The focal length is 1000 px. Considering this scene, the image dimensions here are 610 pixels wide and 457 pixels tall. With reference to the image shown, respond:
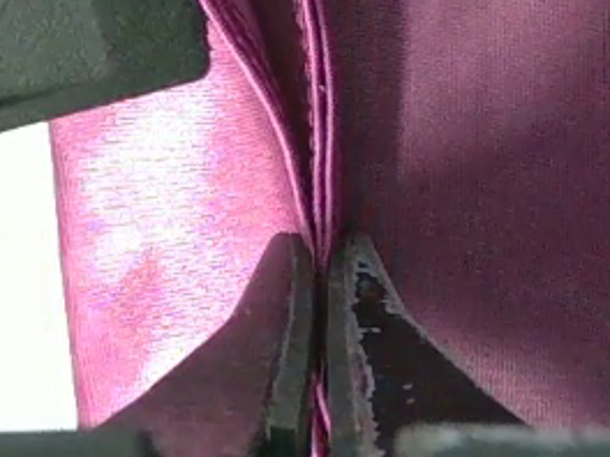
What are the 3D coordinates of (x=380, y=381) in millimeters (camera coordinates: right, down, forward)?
(7, 14, 91)

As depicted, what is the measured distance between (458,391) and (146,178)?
0.237ft

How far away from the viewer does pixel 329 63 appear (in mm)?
125

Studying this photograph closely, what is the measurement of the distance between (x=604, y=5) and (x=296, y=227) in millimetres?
51

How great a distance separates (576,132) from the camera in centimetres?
11.5

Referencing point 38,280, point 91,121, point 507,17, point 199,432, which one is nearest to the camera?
point 199,432

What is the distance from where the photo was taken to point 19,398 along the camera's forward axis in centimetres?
25.5

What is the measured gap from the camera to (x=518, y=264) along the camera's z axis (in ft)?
0.416

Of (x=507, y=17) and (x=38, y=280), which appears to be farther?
(x=38, y=280)

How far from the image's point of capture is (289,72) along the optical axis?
12.9cm

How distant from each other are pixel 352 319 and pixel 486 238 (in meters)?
0.029

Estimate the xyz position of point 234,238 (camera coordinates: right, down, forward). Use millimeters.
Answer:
(-10, 1, 144)

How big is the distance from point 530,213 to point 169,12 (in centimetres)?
5.0

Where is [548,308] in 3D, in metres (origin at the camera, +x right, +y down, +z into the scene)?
(0.031, 0.010, 0.126)

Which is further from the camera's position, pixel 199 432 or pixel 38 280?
pixel 38 280

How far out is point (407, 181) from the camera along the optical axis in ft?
0.441

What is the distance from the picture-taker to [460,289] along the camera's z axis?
134 mm

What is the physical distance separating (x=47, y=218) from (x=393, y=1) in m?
0.119

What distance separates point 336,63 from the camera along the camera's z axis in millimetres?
135

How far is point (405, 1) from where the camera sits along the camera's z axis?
0.414ft

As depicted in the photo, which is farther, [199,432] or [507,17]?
[507,17]

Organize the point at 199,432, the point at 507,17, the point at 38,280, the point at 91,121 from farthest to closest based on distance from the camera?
the point at 38,280 → the point at 91,121 → the point at 507,17 → the point at 199,432

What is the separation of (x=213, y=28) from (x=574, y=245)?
5.3cm
